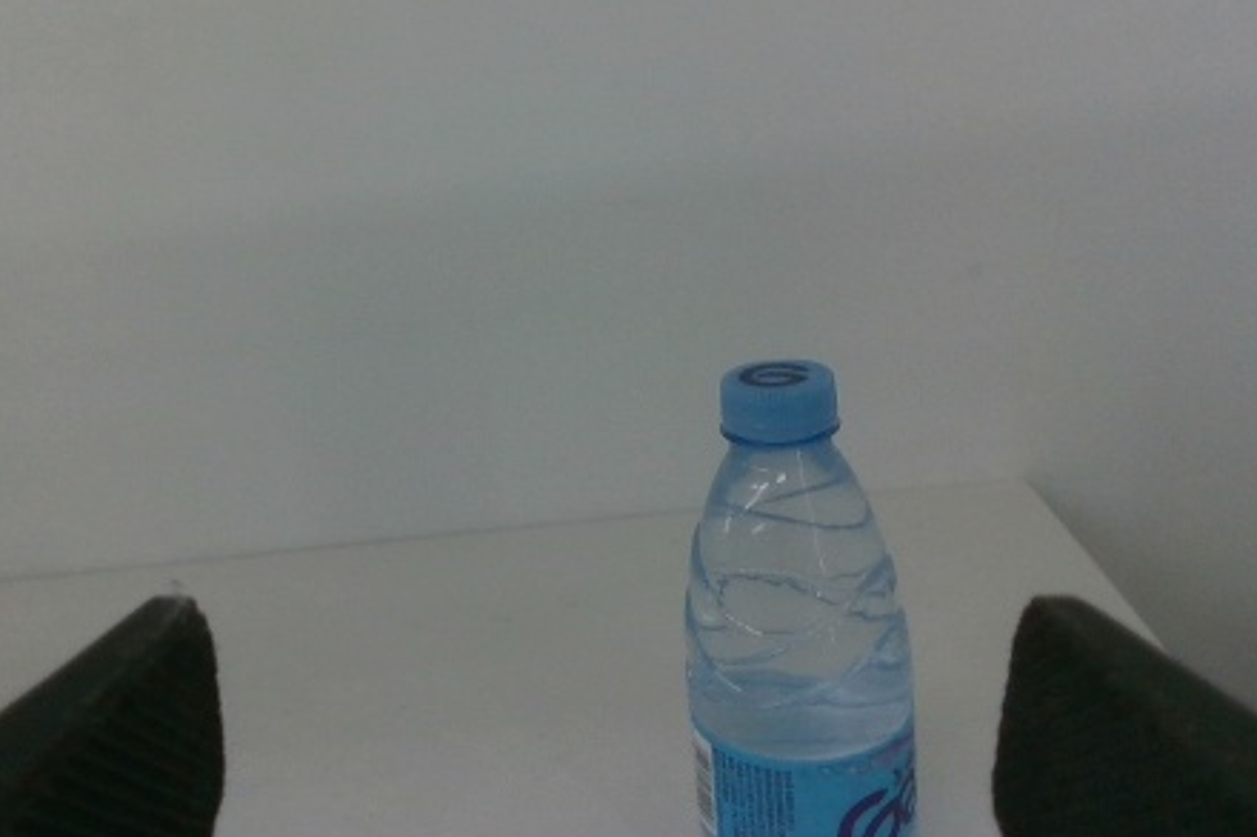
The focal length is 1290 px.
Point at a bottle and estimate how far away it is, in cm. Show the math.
Location: (792, 618)
Opposite edges: (687, 617), (902, 610)
Size in the image = sqrt((902 - 687)^2 + (617 - 610)^2) = 215 px
Actual size: about 6.0 cm
Depth = focal length * actual size / size in the image = 1290 * 6.0 / 215 = 36.0 cm
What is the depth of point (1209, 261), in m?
0.62
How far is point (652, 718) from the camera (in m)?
0.50
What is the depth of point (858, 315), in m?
0.63
